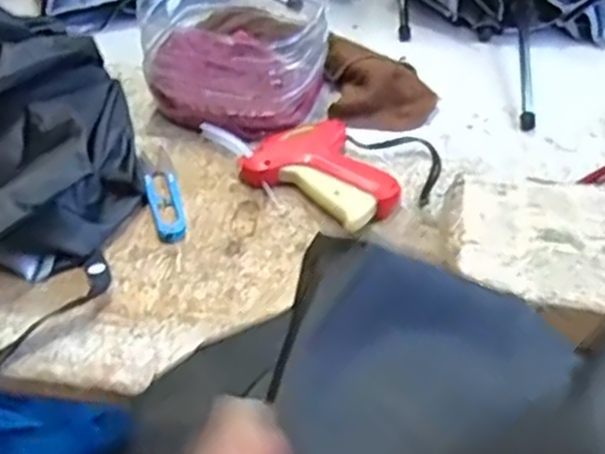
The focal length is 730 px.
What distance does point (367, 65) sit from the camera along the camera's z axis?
0.695m

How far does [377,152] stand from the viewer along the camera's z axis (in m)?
0.647

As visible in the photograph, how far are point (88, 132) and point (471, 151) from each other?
1.076ft

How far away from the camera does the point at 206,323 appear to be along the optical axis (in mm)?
508

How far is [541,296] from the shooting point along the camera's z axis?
468 millimetres

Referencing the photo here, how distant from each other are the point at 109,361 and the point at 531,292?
0.279m

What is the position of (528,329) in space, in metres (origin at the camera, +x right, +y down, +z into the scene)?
(0.077, 0.035, 0.249)

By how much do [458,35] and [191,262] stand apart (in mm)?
426

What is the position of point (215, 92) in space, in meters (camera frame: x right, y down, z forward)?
(-0.077, -0.119, 0.644)

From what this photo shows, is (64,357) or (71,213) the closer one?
(64,357)

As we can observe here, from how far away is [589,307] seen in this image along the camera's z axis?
46.0 centimetres

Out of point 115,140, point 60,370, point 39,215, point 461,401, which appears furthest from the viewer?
point 115,140

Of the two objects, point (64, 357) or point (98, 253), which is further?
point (98, 253)

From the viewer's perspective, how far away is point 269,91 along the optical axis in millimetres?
641

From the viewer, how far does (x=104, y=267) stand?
1.734 ft

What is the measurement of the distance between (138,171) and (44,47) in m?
0.123

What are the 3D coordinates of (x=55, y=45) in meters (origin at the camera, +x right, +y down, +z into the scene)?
(-0.200, -0.147, 0.593)

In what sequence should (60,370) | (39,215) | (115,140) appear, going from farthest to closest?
(115,140) → (39,215) → (60,370)

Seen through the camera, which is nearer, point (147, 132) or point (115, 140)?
point (115, 140)

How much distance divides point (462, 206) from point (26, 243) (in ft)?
1.045

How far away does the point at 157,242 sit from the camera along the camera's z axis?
1.856ft

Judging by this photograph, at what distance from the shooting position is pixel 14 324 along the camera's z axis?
1.658 feet

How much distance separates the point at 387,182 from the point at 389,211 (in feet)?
0.081
